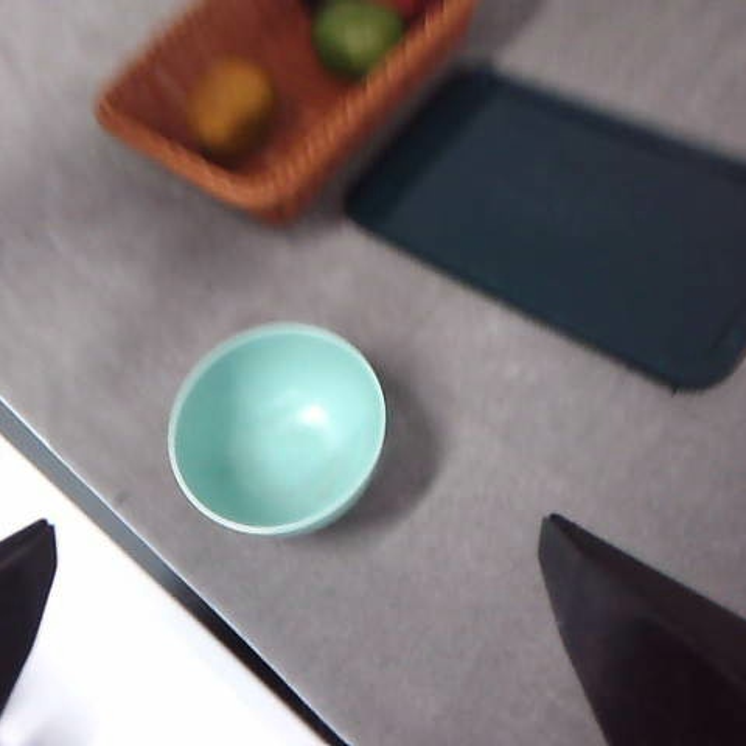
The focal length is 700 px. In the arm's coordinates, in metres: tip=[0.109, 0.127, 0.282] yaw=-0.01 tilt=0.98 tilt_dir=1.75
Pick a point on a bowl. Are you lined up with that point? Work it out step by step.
Bowl: at (277, 423)
Going straight down, the gripper lands at: (440, 728)
Error right in the picture ≈ -0.081 m
Error up in the picture ≈ 0.166 m
Picture right, in the arm's axes = (cos(yaw), sin(yaw)) = (cos(-0.01), sin(-0.01)) = (1.000, -0.010)
Picture up, in the arm's axes = (-sin(yaw), cos(yaw)) = (0.010, 1.000)
Move = error right × picture right + error up × picture up = -0.081 × (1.000, -0.010) + 0.166 × (0.010, 1.000) = (-0.079, 0.167) m
New position = tip + move = (0.109, 0.127) + (-0.079, 0.167) = (0.030, 0.294) m
Distance to move = √((-0.079)² + 0.167²) = 0.185 m
Lined up (within 0.02 m)? 0.185 ≥ 0.02, so no
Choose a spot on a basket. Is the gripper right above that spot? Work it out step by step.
Basket: at (291, 174)
Going straight down, the gripper lands at: (440, 728)
Error right in the picture ≈ -0.056 m
Error up in the picture ≈ 0.307 m
Picture right, in the arm's axes = (cos(yaw), sin(yaw)) = (cos(-0.01), sin(-0.01)) = (1.000, -0.010)
Picture up, in the arm's axes = (-sin(yaw), cos(yaw)) = (0.010, 1.000)
Move = error right × picture right + error up × picture up = -0.056 × (1.000, -0.010) + 0.307 × (0.010, 1.000) = (-0.053, 0.308) m
New position = tip + move = (0.109, 0.127) + (-0.053, 0.308) = (0.056, 0.435) m
Distance to move = √((-0.053)² + 0.308²) = 0.313 m
Lined up (within 0.02 m)? 0.313 ≥ 0.02, so no
